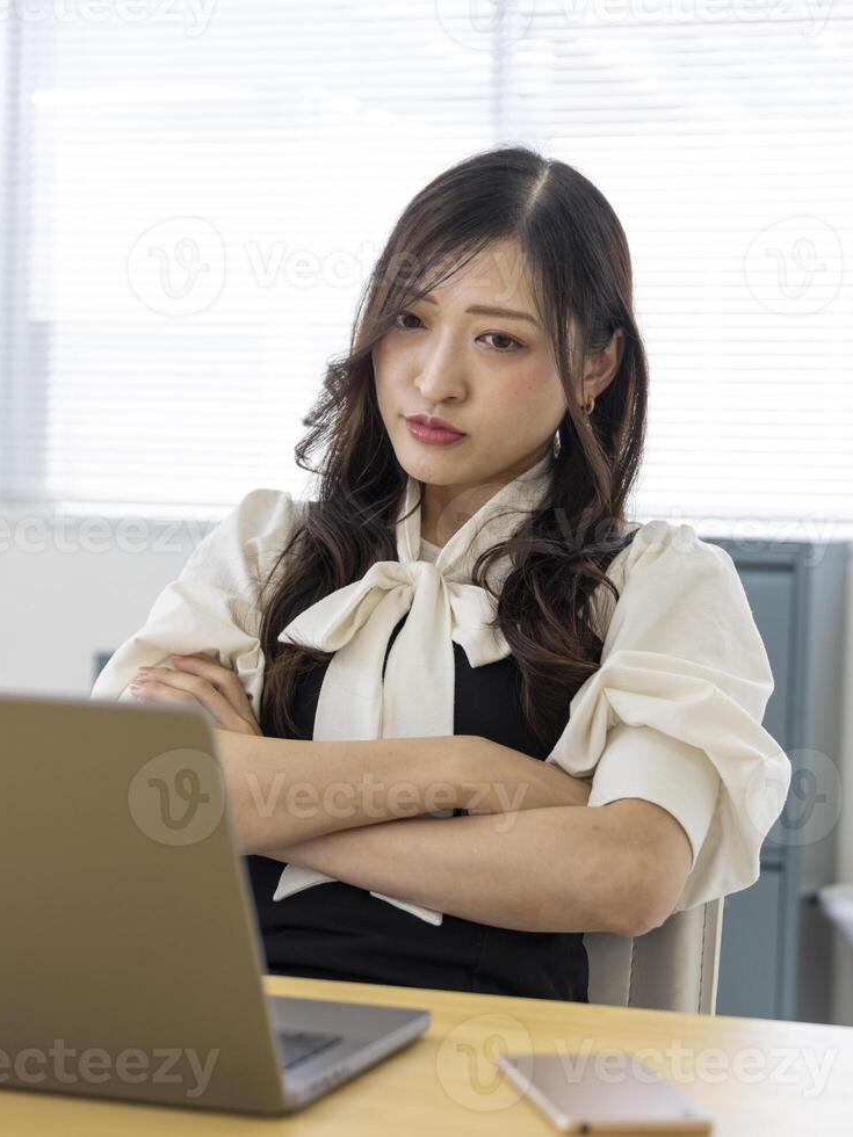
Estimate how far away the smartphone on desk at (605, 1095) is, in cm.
92.2
